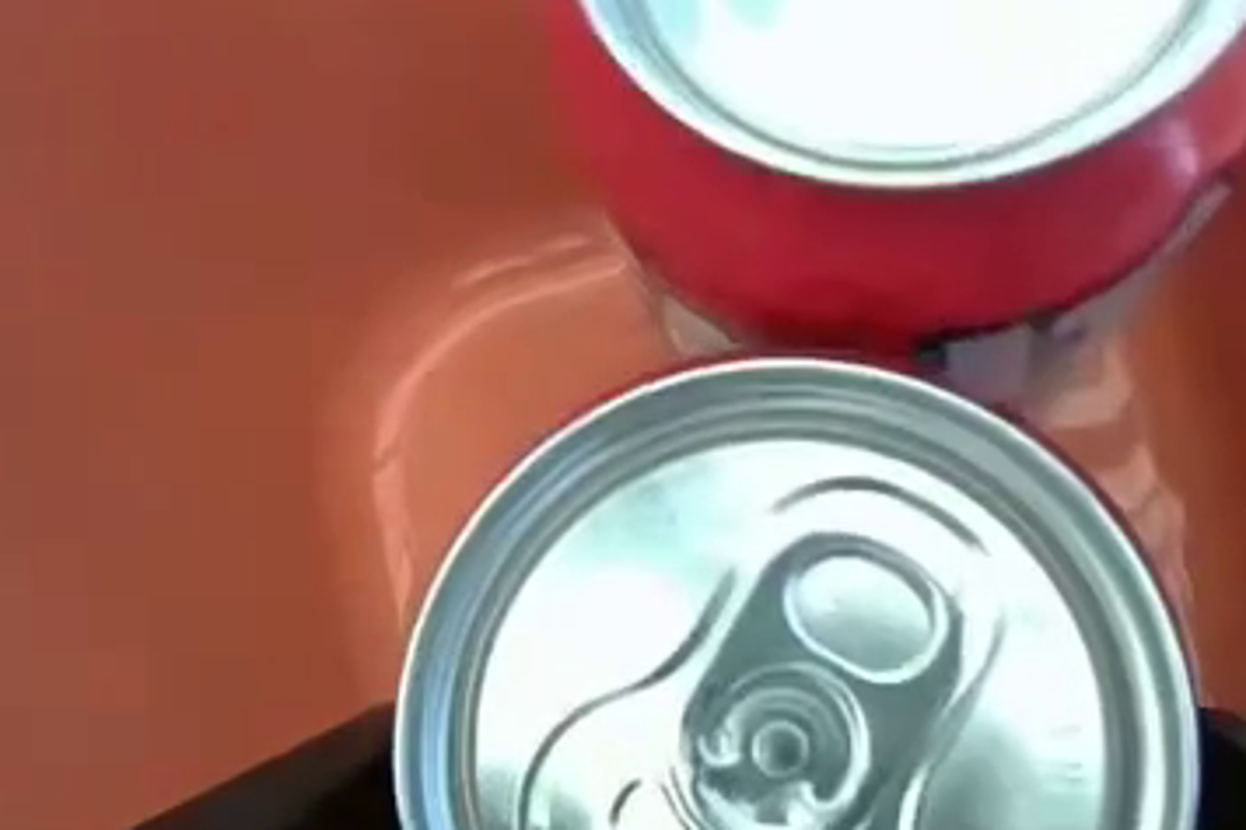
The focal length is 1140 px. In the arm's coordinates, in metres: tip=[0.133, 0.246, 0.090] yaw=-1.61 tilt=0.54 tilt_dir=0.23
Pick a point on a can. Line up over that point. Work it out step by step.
Can: at (799, 747)
Going straight down, the gripper lands at: (761, 762)
Gap right in the image: about 0.005 m
Gap up in the image: about 0.001 m
Image right, in the arm's axes = (cos(yaw), sin(yaw)) = (cos(-1.61), sin(-1.61)) = (-0.039, -0.999)
Image up, in the arm's axes = (-sin(yaw), cos(yaw)) = (0.999, -0.039)
Move = gap right * image right + gap up * image up = 0.005 * (-0.039, -0.999) + 0.001 * (0.999, -0.039) = (0.001, -0.005) m
Goal = tip + move = (0.133, 0.246) + (0.001, -0.005) = (0.134, 0.241) m
Distance to move = sqrt(0.001^2 + (-0.005)^2) = 0.005 m
Lined up to begin with (within 0.02 m)? 0.005 < 0.02, so yes
